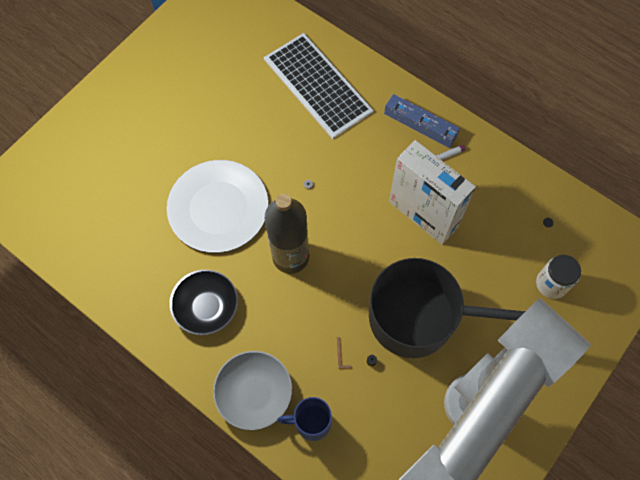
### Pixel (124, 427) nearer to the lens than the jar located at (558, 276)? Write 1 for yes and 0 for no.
0

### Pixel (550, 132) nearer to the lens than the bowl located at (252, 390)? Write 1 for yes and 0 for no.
0

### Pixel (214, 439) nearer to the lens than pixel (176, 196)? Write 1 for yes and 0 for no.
0

